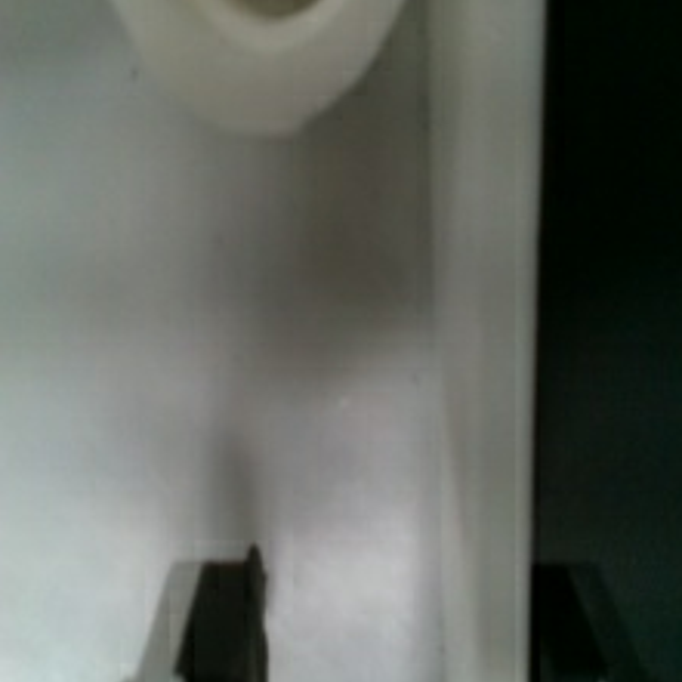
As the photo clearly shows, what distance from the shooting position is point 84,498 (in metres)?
0.101

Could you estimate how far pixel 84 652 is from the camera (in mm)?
108

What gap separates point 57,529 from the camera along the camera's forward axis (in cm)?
10.2

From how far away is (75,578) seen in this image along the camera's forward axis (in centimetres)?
10.4

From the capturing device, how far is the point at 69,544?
0.103m

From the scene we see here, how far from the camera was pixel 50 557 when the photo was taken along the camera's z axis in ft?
0.337
